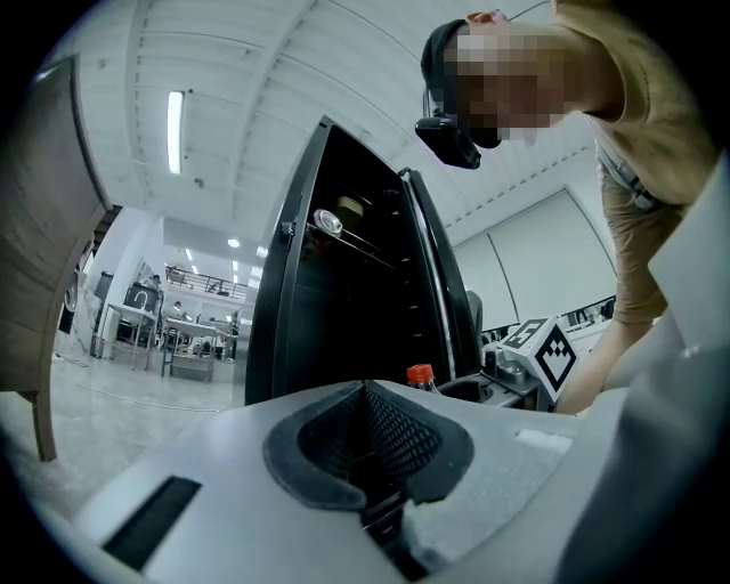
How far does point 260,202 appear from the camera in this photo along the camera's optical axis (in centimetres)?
239.1

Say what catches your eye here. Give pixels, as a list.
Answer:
- fridge [341, 274]
- wooden panel [45, 227]

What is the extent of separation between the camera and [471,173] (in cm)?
207.4

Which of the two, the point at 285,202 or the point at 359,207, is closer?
the point at 285,202

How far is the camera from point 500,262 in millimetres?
2576

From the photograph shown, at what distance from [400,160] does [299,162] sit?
7.725ft

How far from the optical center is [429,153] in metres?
1.834

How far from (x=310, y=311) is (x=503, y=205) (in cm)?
364.5

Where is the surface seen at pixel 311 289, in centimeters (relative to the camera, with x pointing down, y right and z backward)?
(-1.5, -15.4, -48.3)

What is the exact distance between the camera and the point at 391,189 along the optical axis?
0.534m

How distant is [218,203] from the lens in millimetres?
2140

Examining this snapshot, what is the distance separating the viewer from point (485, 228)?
2732 millimetres

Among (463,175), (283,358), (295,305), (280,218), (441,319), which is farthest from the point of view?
(463,175)

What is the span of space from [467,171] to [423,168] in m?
0.705

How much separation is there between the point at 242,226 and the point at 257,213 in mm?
465

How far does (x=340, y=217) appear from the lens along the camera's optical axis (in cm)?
53.8

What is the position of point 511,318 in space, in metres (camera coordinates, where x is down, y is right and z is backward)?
(0.390, 2.331, -2.272)

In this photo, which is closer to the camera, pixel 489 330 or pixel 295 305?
pixel 295 305
